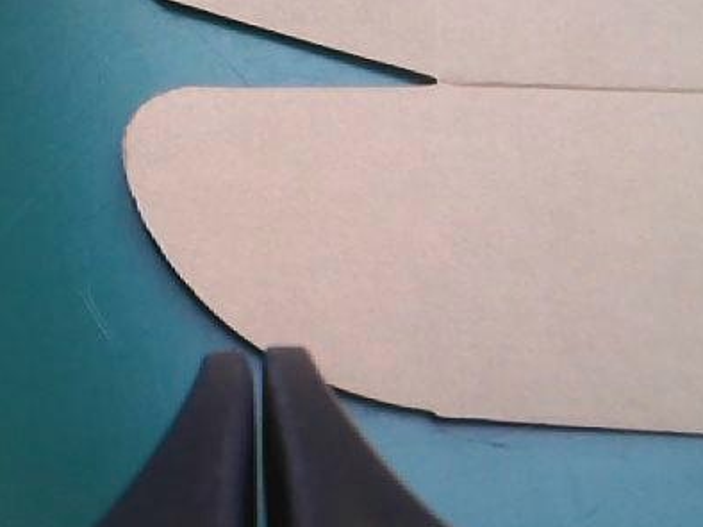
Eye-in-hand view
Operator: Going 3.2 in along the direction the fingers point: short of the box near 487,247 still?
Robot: yep
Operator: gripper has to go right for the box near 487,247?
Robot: yep
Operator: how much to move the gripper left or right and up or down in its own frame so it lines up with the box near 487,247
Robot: 2.7 in right, 1.3 in down
